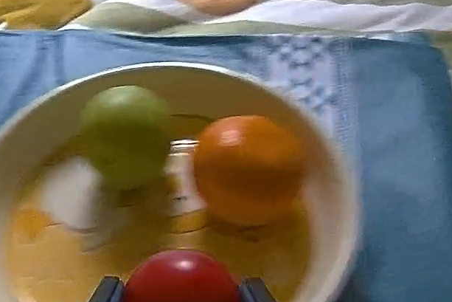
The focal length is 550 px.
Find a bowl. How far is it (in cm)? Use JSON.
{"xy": [209, 94], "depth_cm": 33.2}
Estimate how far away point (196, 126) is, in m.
0.334
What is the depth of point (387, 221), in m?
0.280
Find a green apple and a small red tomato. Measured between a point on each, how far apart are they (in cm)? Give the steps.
Green apple: at (123, 120), depth ≈ 27.9 cm
Small red tomato: at (180, 297), depth ≈ 12.9 cm
Gap in the image plane ≈ 6.0 cm
Depth gap = 27.9 - 12.9 = 15.0 cm
Total distance = sqrt(gap in the image plane^2 + depth gap^2) = sqrt(6.0^2 + 15.0^2) = 16.2 cm
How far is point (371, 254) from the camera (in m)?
0.268
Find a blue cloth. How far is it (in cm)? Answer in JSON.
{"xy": [389, 97], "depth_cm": 34.3}
